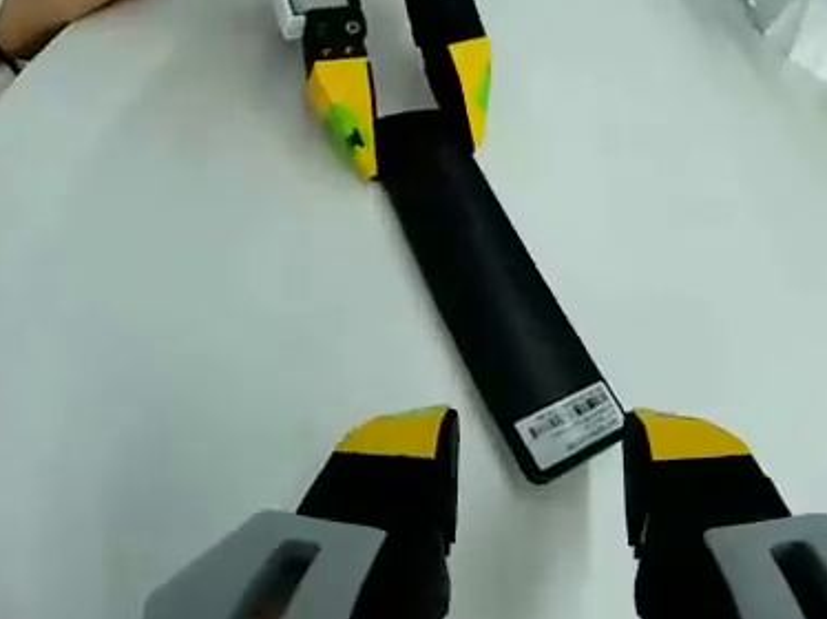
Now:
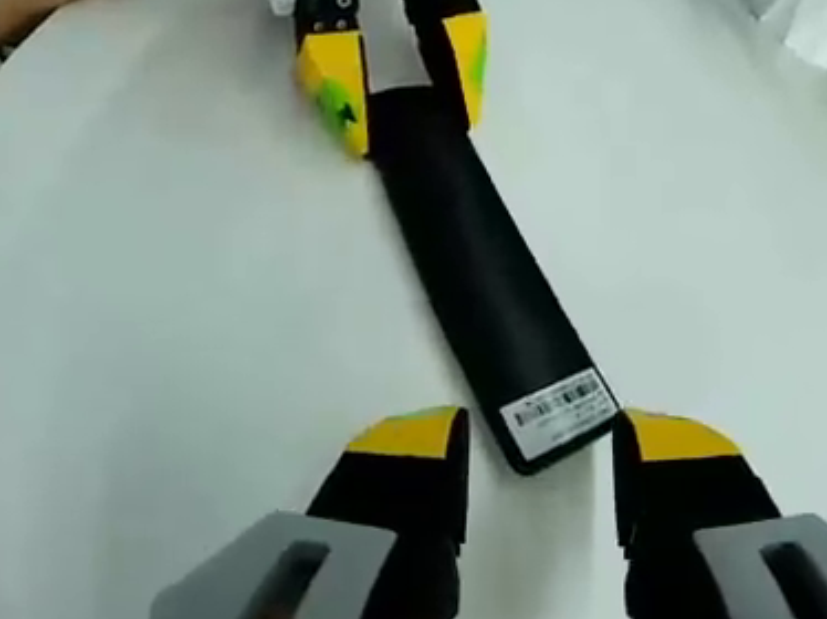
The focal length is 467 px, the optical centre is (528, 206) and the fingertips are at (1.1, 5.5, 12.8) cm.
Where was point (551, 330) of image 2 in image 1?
[560, 343]
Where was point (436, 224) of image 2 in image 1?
[445, 245]
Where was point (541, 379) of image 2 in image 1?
[553, 393]
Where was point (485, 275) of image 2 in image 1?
[495, 293]
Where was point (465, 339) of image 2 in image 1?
[476, 356]
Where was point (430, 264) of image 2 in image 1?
[441, 283]
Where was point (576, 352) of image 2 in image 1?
[584, 365]
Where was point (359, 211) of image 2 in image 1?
[368, 231]
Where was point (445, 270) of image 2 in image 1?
[456, 289]
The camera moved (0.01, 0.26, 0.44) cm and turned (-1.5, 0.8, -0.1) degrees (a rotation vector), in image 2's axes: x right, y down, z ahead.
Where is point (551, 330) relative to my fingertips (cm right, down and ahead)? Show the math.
Same point in image 1: (560, 343)
Lens distortion: small
Corrected for the turn = (560, 343) rotated by (1.5, -0.8, 0.1) degrees = (553, 330)
Disparity in x = 553 - 551 = 2 px, too small to triangulate
Estimated depth ≈ 13.7 cm
Right of the camera = (x - centre x) · depth / focal length = (551 - 528) · 13.7 / 467 = 0.7 cm
Down from the camera = (y - centre y) · depth / focal length = (330 - 206) · 13.7 / 467 = 3.6 cm
From the fingertips = (right, down, depth) - fingertips = (0.7, 3.6, 13.7) - (1.1, 5.5, 12.8) = (-0.4, -1.9, 0.9) cm
If I closed now, would that point be between the fingertips? maybe
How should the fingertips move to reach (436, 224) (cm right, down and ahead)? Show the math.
Same point in image 1: (445, 245)
Lens distortion: small
Corrected for the turn = (445, 245) rotated by (1.5, -0.8, 0.1) degrees = (438, 233)
Disparity in y = 233 - 224 = 9 px, too small to triangulate
Estimated depth ≈ 15.1 cm
Right of the camera = (x - centre x) · depth / focal length = (436 - 528) · 15.1 / 467 = -3.0 cm
Down from the camera = (y - centre y) · depth / focal length = (224 - 206) · 15.1 / 467 = 0.6 cm
From the fingertips = (right, down, depth) - fingertips = (-3.0, 0.6, 15.1) - (1.1, 5.5, 12.8) = (-4.1, -4.9, 2.3) cm
If I closed now, would that point be between the fingertips? no
